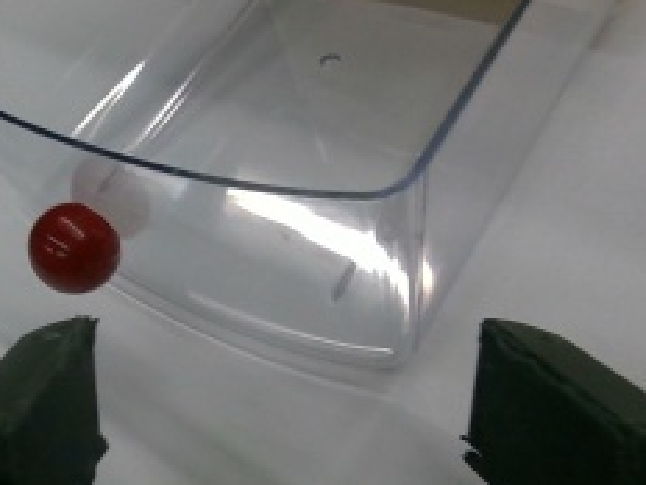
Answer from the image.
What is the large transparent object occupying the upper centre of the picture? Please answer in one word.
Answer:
Container
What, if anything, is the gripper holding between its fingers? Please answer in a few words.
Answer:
Nothing at all
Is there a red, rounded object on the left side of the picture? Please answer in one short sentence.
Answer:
Yes, there is a red, rounded object on the left side.
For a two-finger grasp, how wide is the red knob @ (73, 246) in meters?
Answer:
0.016
